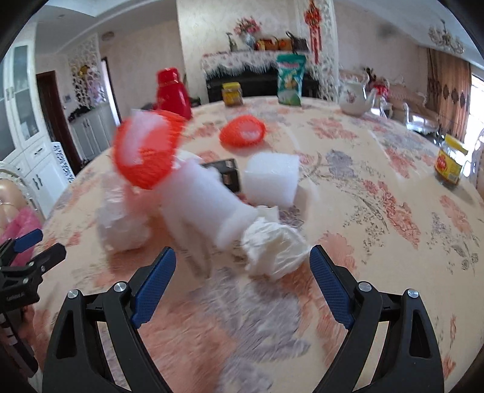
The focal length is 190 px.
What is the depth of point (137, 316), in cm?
6.1
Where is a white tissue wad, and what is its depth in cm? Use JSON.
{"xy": [274, 248], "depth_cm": 14.8}
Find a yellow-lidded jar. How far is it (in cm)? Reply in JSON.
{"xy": [230, 90], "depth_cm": 72.2}
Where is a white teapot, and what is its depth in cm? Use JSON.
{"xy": [353, 101], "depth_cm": 54.6}
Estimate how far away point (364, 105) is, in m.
0.54
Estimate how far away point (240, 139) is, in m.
0.38
